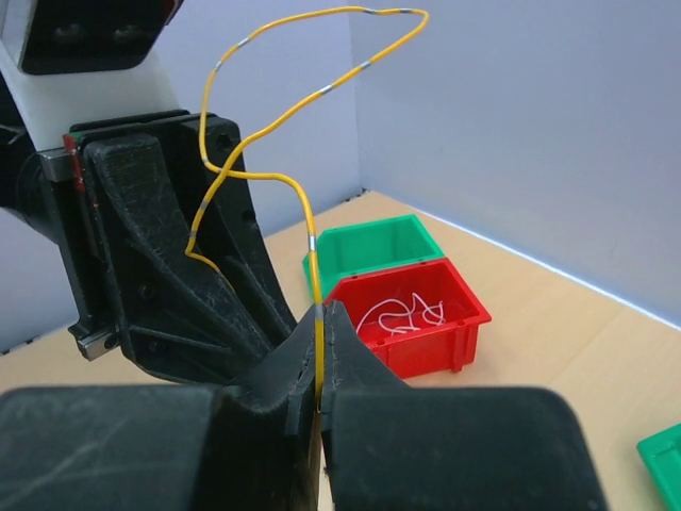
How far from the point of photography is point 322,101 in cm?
78.2

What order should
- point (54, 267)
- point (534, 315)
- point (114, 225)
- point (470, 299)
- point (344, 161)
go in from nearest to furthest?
point (114, 225) < point (470, 299) < point (534, 315) < point (54, 267) < point (344, 161)

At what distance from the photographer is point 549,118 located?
0.545 meters

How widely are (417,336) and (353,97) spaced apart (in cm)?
56.0

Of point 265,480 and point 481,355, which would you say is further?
point 481,355

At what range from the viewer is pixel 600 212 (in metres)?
0.545

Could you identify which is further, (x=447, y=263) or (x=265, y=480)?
(x=447, y=263)

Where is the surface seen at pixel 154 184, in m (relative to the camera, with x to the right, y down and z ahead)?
(-0.066, -0.026, 0.147)

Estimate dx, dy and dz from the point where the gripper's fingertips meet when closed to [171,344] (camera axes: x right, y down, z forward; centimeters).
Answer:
(-6.7, 1.7, 2.7)

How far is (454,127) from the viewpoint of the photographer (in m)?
0.669

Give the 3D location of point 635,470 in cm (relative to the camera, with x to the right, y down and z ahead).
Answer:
(26.7, 19.2, 37.8)

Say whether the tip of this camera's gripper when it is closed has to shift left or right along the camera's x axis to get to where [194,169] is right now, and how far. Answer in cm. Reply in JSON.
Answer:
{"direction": "left", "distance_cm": 5.3}

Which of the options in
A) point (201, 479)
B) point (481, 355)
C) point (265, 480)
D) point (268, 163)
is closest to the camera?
point (201, 479)

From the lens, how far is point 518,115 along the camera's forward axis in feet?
1.892

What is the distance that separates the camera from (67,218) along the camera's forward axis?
0.151m

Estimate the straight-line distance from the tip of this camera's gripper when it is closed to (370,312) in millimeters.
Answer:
404

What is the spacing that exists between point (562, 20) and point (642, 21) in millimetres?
83

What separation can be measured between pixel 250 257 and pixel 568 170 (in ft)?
1.721

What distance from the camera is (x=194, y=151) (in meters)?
0.163

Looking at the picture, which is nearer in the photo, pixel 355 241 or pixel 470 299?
pixel 470 299

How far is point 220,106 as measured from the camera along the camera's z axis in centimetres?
66.5

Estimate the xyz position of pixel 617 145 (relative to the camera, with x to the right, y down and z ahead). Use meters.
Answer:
(0.327, -0.135, 0.495)

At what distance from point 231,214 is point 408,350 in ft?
1.047

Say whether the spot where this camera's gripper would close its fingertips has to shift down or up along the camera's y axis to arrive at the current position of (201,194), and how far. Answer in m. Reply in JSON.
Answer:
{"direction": "up", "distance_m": 0.045}

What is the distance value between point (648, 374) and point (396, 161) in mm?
528

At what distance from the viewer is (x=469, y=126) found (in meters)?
0.646

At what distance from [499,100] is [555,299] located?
0.288 m
